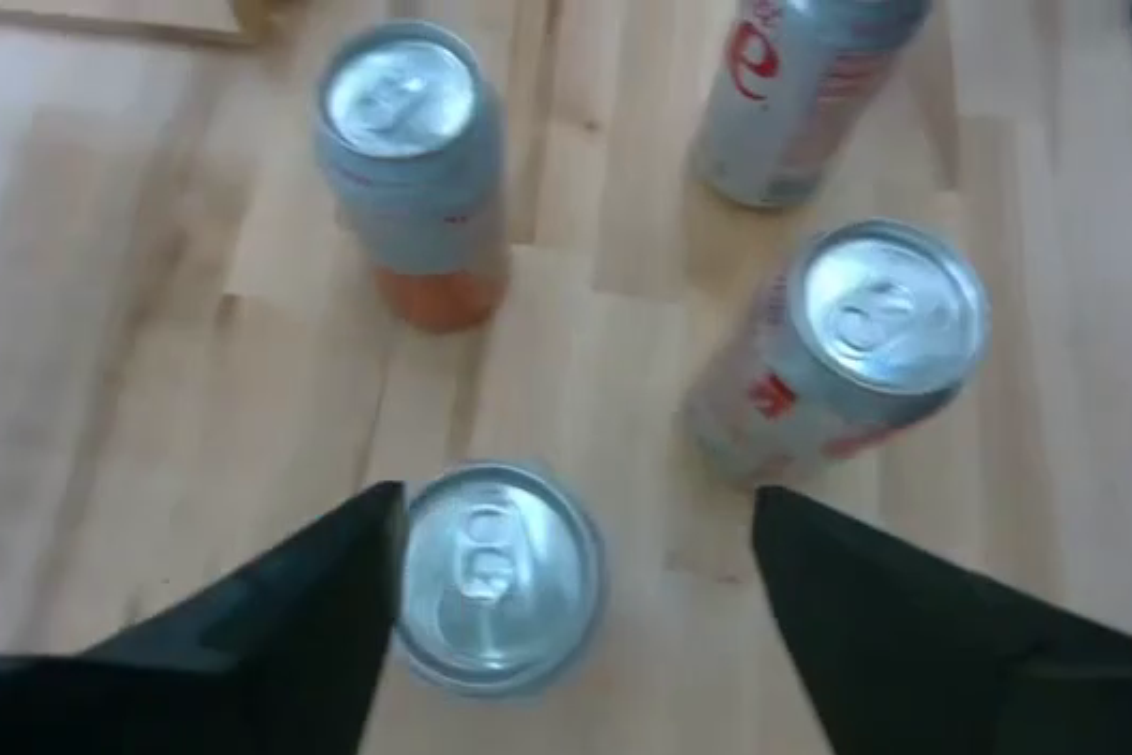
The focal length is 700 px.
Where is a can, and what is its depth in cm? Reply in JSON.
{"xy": [479, 578], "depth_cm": 17.4}
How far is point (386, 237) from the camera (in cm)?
24.6
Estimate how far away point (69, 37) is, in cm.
38.2
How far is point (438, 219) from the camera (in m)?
0.236
